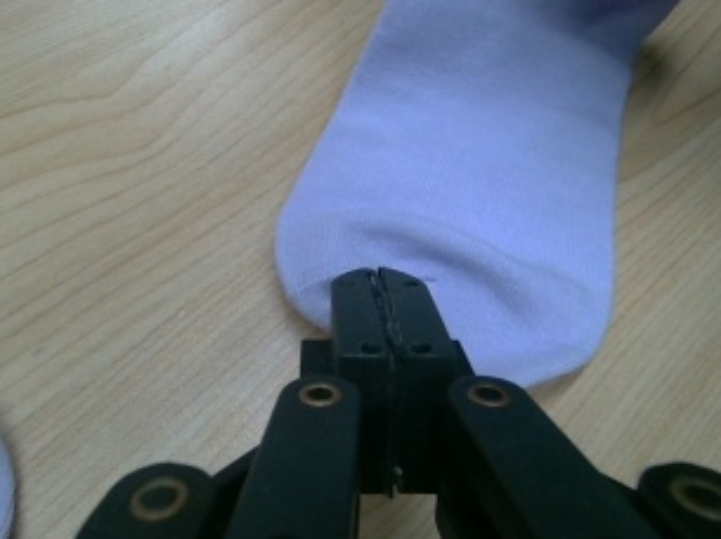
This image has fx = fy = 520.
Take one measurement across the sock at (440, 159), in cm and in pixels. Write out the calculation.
True size ≈ 8.2 cm
Endpoints: (323, 135), (612, 195)
Apparent size = √((612 − 323)² + (195 − 135)²) = 295 px
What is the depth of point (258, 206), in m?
0.136
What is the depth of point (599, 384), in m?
0.117
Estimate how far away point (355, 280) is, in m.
0.097
